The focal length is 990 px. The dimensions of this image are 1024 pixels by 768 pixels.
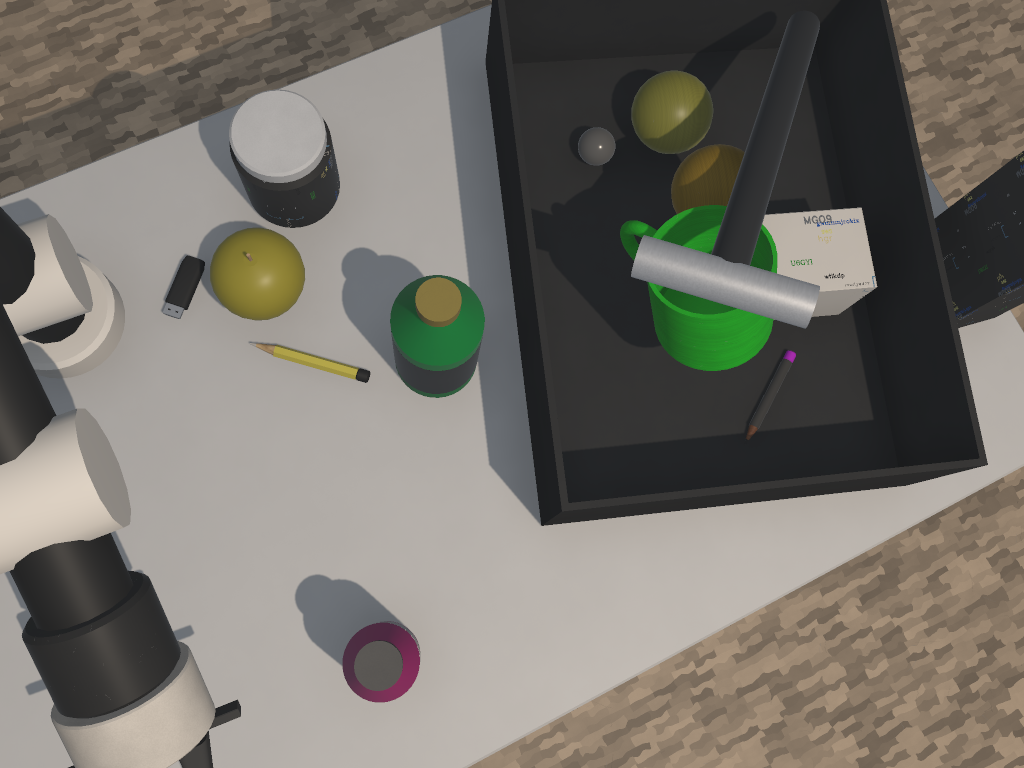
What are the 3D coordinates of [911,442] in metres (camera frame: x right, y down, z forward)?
(0.314, 0.046, 0.777)

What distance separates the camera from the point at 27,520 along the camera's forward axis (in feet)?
1.656

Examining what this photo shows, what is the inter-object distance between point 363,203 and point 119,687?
429 mm

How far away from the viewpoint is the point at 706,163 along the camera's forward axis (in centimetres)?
69.8

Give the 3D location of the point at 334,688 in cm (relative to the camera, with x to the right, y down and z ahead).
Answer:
(-13.1, 22.5, 73.0)

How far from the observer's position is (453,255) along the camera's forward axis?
812 mm

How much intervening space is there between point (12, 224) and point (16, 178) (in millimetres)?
1117

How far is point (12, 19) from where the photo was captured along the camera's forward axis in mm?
1657

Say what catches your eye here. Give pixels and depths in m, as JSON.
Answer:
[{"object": "plug", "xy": [184, 286], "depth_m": 0.777}, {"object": "bottle", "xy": [381, 661], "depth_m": 0.614}]

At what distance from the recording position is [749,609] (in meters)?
0.769

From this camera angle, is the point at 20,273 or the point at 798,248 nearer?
the point at 20,273

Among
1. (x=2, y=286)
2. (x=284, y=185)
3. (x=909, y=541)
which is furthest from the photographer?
(x=909, y=541)

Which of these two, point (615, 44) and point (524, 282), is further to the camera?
point (615, 44)

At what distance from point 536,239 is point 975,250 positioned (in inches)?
13.18

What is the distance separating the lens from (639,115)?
0.802 m

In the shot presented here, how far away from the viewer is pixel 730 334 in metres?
0.660

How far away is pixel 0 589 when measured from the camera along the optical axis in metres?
0.725

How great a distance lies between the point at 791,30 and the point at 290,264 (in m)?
0.421
